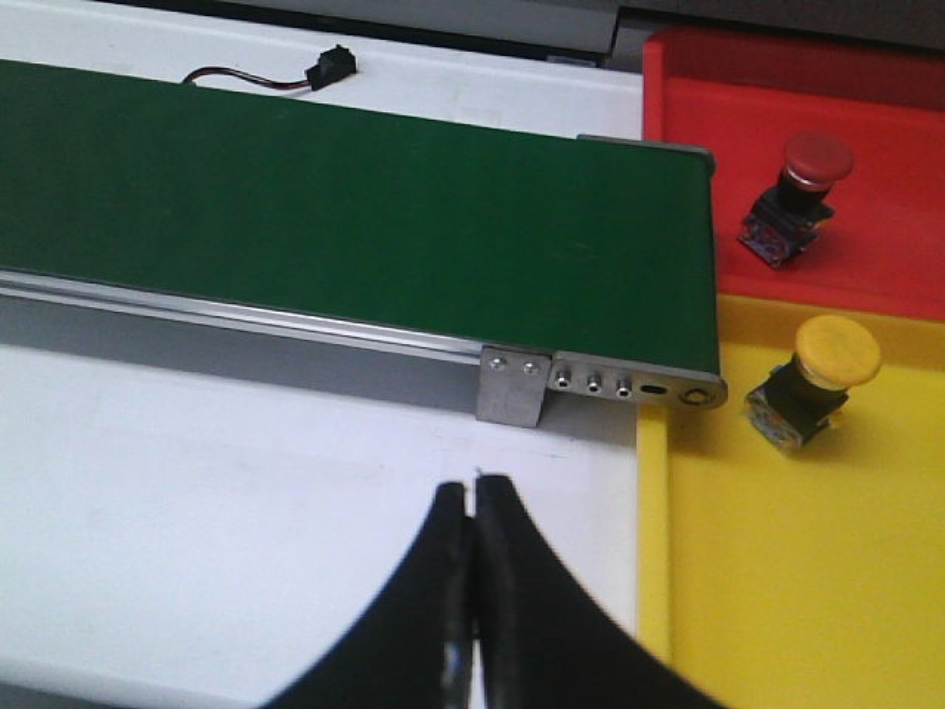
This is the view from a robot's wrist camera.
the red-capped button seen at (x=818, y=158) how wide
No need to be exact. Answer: 3 cm
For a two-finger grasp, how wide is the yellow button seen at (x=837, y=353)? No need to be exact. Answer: 4 cm
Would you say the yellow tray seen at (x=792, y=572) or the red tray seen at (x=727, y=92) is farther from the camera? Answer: The red tray
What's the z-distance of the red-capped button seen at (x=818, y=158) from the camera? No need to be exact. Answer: 40 cm
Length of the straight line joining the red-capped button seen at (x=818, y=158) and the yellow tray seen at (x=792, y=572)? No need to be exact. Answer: 22 cm
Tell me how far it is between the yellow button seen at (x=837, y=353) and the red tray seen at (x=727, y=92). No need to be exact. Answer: 30 cm
